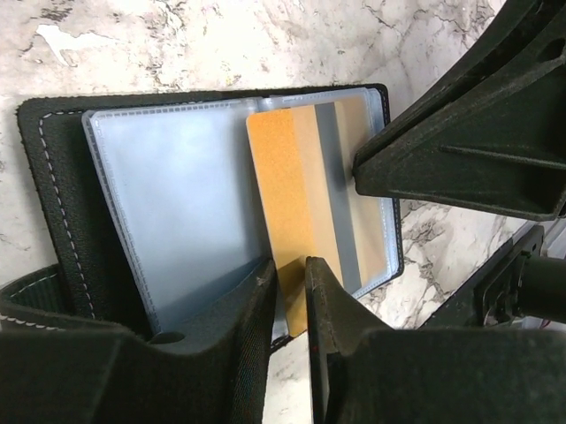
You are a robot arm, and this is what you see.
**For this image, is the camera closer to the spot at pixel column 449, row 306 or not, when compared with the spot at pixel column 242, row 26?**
no

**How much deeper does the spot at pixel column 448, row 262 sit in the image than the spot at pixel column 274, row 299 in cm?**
14.4

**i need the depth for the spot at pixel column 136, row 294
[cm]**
11.4

